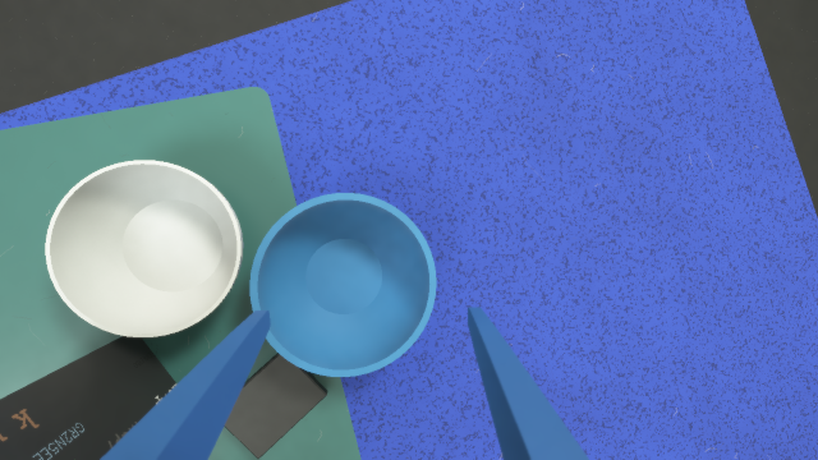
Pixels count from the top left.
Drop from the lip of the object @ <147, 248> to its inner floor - 3.3 cm
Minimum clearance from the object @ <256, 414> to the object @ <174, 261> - 4.5 cm
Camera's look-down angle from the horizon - 79 degrees
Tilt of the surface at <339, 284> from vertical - 90 degrees
